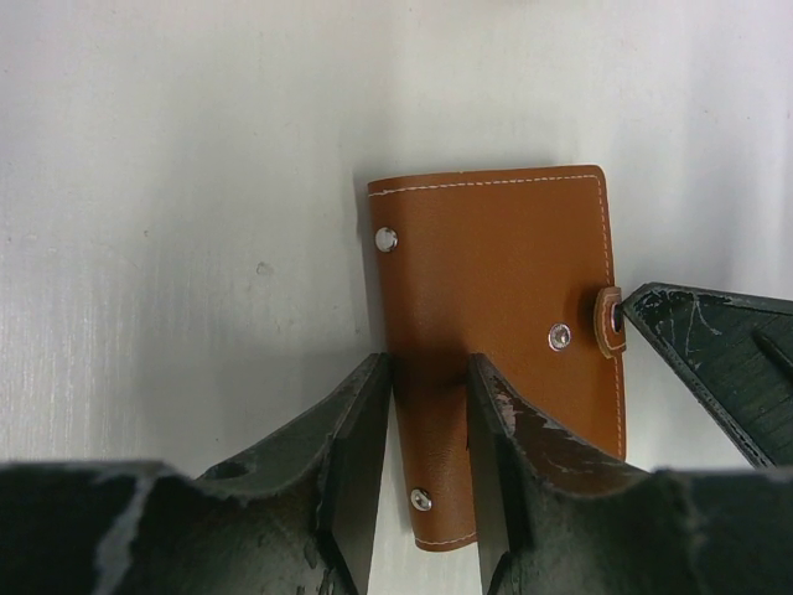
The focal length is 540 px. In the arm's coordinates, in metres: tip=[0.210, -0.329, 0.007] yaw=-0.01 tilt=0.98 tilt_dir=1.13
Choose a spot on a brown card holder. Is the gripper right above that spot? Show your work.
Brown card holder: pixel (492, 238)
Going straight down, the gripper lands at: (422, 365)
Offset right in the image ≈ 0.017 m
Offset up in the image ≈ 0.034 m
Image right, in the arm's axes = (cos(yaw), sin(yaw)) = (cos(-0.01), sin(-0.01)) = (1.000, -0.010)
Image up, in the arm's axes = (-sin(yaw), cos(yaw)) = (0.010, 1.000)
Move = offset right · image right + offset up · image up = 0.017 · (1.000, -0.010) + 0.034 · (0.010, 1.000) = (0.017, 0.034) m
Target = tip + move = (0.210, -0.329) + (0.017, 0.034) = (0.227, -0.295) m
Length of the move = √(0.017² + 0.034²) = 0.038 m
Lined up (within 0.02 m)? 0.038 ≥ 0.02, so no
